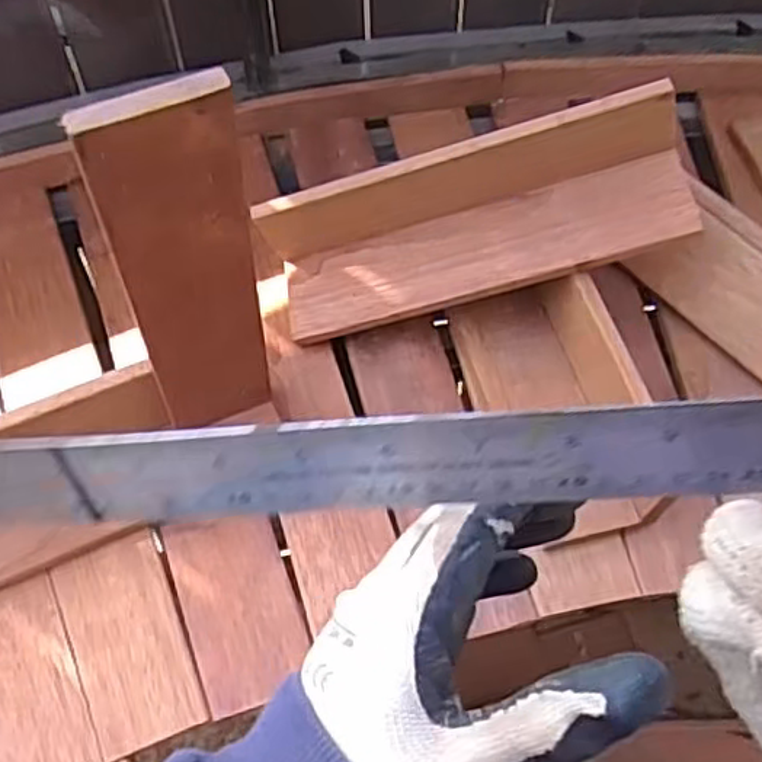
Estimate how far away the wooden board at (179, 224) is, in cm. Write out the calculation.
Edges: (140, 88), (240, 415)
True span: about 17.1 cm
Span in pixels = sqrt((240 - 140)^2 + (415 - 88)^2) = 342 px
Focal length: about 880 px
Distance = focal length * true span / span in pixels = 880 * 17.1 / 342 = 44.0 cm
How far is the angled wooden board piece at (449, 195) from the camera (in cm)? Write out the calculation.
Edges: (286, 281), (681, 161)
True span: about 26.4 cm
Span in pixels = sqrt((681 - 286)^2 + (281 - 161)^2) = 413 px
Distance = focal length * true span / span in pixels = 880 * 26.4 / 413 = 56.3 cm
